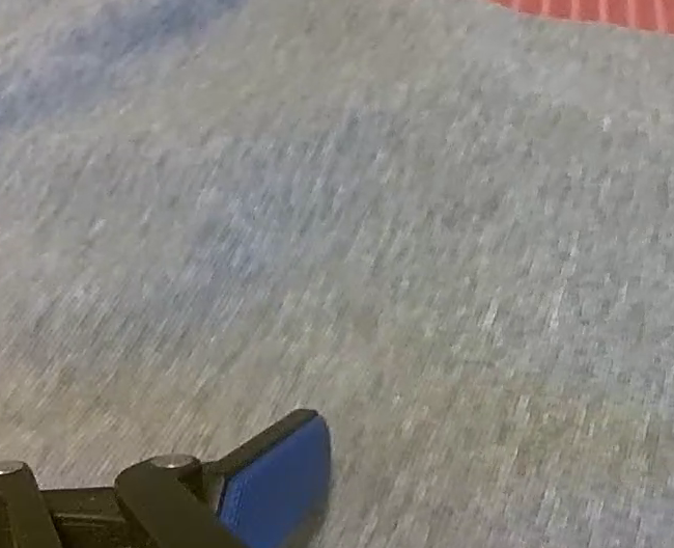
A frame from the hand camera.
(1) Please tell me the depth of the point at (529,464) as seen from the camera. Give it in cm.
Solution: 14 cm
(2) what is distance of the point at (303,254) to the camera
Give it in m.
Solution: 0.17 m
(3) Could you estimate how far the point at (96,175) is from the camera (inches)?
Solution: 8 in
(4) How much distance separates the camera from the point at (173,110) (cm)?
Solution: 21 cm
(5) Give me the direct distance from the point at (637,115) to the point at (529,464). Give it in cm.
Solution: 11 cm
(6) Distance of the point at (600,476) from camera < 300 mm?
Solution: Yes
